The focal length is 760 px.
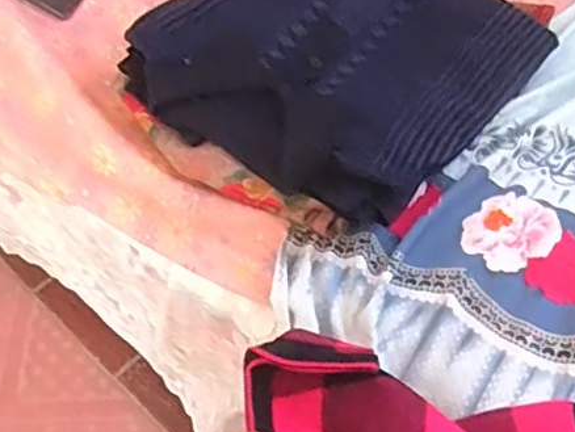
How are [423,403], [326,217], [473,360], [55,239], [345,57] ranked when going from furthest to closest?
[55,239] > [345,57] > [326,217] > [473,360] > [423,403]

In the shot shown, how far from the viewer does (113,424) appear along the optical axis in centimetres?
109.8

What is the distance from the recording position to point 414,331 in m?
0.645

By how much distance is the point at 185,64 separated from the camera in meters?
0.729

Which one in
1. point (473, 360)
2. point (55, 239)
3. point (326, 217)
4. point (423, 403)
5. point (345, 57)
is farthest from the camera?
point (55, 239)

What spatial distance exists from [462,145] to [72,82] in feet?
1.269

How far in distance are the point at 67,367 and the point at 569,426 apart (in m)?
0.794

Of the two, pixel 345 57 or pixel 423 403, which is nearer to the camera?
pixel 423 403

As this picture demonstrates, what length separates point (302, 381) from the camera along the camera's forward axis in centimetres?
57.3

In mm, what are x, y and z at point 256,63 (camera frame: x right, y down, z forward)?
(-29, -146, 744)

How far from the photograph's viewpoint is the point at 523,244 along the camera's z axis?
66.6 centimetres

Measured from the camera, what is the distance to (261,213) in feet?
2.296

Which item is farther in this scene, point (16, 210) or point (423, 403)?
point (16, 210)

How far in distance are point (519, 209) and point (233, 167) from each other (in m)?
0.265

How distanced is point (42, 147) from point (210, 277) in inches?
8.73

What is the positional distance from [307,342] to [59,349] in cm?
67.4

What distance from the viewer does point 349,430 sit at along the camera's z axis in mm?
548

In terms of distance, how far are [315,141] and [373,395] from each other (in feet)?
0.737

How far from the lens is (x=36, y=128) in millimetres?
773

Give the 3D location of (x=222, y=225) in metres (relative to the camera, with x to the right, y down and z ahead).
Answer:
(-0.060, 0.009, 0.709)

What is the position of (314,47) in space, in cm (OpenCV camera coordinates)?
(2.7, -16.5, 75.8)

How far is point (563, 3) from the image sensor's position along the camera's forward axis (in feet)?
2.761

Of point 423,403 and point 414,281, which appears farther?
point 414,281
